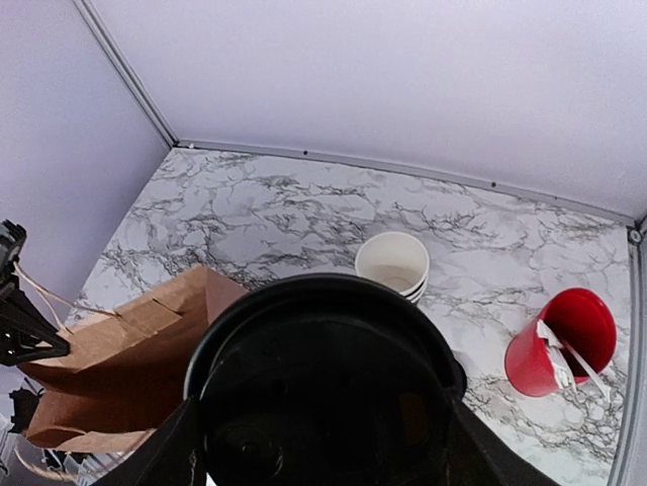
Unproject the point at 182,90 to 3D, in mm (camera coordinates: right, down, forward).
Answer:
(-322, -362, 753)

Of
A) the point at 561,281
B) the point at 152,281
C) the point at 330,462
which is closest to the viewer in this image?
the point at 330,462

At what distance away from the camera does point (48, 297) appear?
657 millimetres

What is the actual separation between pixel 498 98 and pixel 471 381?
430 mm

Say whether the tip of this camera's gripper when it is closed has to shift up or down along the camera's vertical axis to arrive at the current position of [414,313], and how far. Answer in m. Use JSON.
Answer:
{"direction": "up", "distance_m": 0.032}

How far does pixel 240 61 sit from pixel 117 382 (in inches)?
23.17

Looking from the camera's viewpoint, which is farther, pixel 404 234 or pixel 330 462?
pixel 404 234

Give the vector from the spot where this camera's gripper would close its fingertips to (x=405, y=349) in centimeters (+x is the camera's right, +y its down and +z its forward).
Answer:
(2.2, -2.4, -1.0)

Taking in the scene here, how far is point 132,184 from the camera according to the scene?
2.853 ft

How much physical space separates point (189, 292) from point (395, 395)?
8.17 inches

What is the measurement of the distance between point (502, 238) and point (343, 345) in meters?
0.557

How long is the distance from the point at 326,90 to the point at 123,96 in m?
0.557

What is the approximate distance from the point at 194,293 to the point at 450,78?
18.82 inches

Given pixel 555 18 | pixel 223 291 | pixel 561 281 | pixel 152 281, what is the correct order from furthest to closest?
pixel 152 281, pixel 561 281, pixel 555 18, pixel 223 291

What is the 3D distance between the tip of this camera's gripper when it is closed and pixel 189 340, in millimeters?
245

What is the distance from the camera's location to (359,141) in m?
0.688

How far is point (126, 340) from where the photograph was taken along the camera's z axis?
273mm

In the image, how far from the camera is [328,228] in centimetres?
63.7

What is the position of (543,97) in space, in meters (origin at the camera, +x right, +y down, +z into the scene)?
(0.348, -0.217, 0.424)

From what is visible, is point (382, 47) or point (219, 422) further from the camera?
point (382, 47)

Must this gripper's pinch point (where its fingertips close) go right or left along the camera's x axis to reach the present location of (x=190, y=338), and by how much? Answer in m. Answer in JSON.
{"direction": "left", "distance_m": 0.116}

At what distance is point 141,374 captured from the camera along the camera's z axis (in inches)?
12.85

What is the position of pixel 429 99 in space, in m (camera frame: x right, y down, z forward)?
(0.190, -0.234, 0.532)

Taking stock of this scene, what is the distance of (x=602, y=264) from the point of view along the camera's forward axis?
46.4 centimetres

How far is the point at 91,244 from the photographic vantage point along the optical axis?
77.2 cm

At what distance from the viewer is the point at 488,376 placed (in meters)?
0.436
